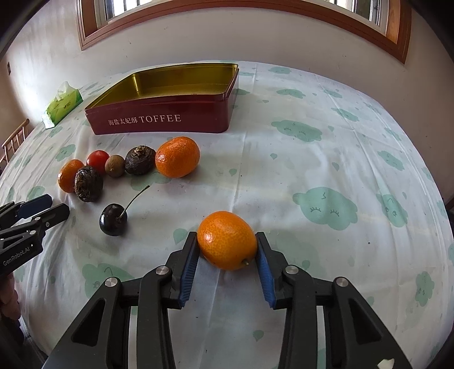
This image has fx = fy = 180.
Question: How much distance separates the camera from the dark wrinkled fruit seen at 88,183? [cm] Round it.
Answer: 13 centimeters or so.

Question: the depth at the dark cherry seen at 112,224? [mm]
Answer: 116 millimeters from the camera.

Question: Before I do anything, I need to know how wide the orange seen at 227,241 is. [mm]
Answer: Just about 39 millimeters.

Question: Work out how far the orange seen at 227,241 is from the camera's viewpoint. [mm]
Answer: It's 98 millimeters away.

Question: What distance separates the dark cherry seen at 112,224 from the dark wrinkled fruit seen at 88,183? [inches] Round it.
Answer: About 2 inches.

